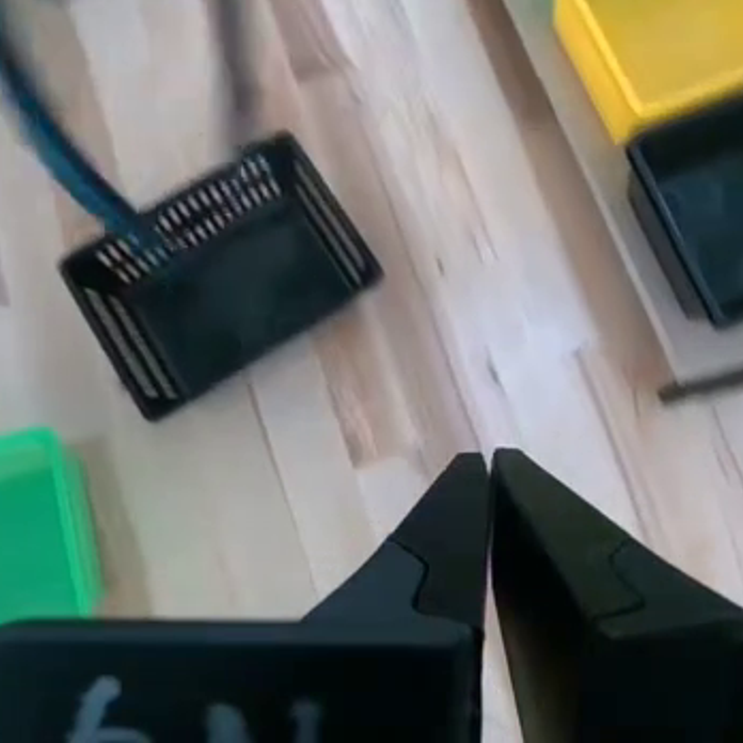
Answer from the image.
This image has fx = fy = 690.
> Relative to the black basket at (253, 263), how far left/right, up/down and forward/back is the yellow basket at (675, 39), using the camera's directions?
Right: 274 millimeters, up: 145 millimeters and back: 6 millimeters.
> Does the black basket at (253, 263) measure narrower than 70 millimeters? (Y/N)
N.
